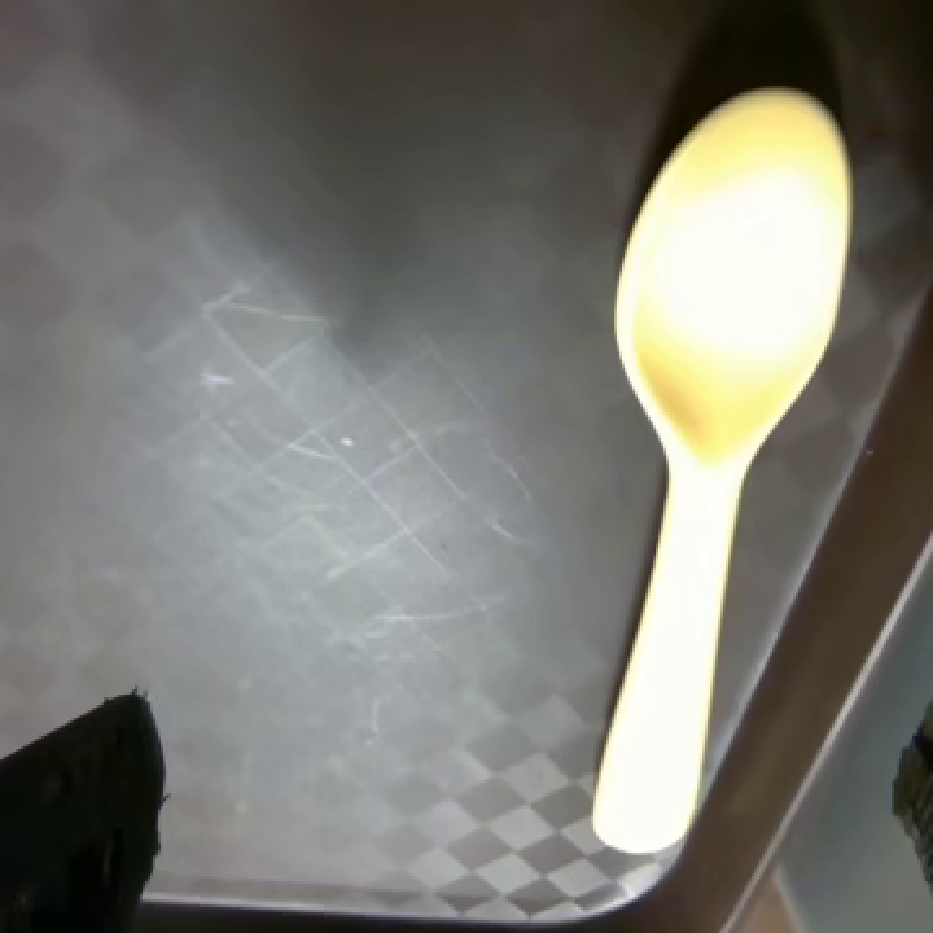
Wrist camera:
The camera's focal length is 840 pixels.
> State whether the pale-yellow spoon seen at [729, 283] appears left or right of the gripper.
right
> What forward distance along the approach axis separates the fingertips from the pale-yellow spoon, in mm? Leave out the unit.
49
> Which way, up or down in its own camera frame, should the end effector shift to point directly at the pale-yellow spoon?
up
